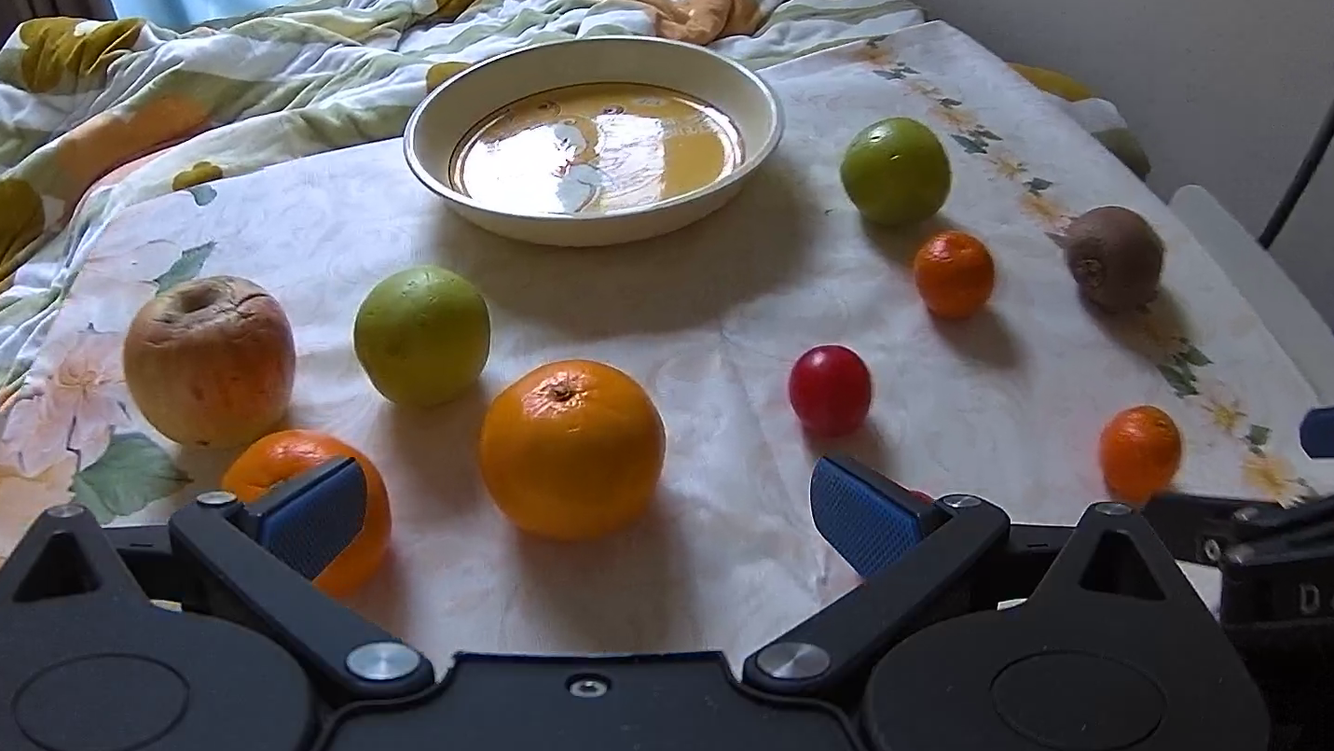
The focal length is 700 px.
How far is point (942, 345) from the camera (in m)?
0.259
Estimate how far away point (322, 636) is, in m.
0.063
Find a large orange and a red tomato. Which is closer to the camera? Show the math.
Large orange: at (575, 436), depth ≈ 19.3 cm
Red tomato: at (829, 377), depth ≈ 22.5 cm
Comparison: 19.3 < 22.5
Closer: large orange
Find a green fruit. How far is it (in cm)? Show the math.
Position in the image: (425, 322)
Edges: (421, 266), (421, 406)
Span in the image = 406 - 266 = 140 px
Actual span ≈ 5.0 cm
Depth = focal length · actual span / span in the image = 700 · 5.0 / 140 = 25.0 cm
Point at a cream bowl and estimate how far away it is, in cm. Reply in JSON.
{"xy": [683, 70], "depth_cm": 40.3}
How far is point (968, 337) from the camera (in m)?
0.261
